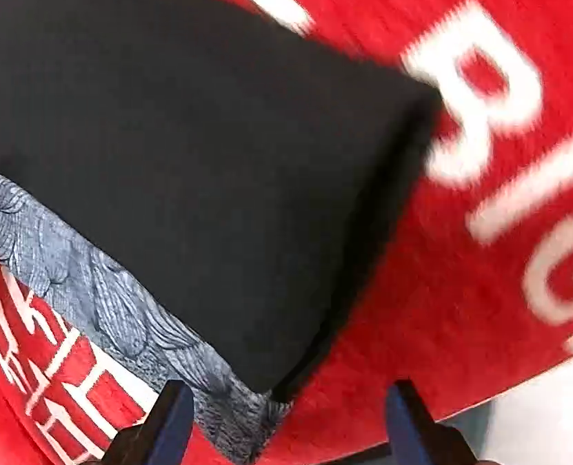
[request] the depth at the spot at (281, 149)?
[reply] 10.5 cm
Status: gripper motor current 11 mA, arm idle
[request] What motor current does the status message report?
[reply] The status message reports a gripper motor current of 11 mA.
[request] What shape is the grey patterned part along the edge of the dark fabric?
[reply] It is a long, narrow strip running diagonally.
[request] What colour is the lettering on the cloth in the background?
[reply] The lettering is white.
[request] What is the distance between the camera and the spot at (361, 202)?
[reply] 10.0 cm
[request] Could you estimate how far the spot at (174, 144) is from the camera?
[reply] 11.8 cm
[request] For this image, determine the depth of the spot at (242, 273).
[reply] 11.3 cm
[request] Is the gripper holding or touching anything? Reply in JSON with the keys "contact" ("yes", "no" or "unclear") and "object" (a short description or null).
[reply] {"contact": "unclear", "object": "grey patterned edge of a dark folded fabric"}
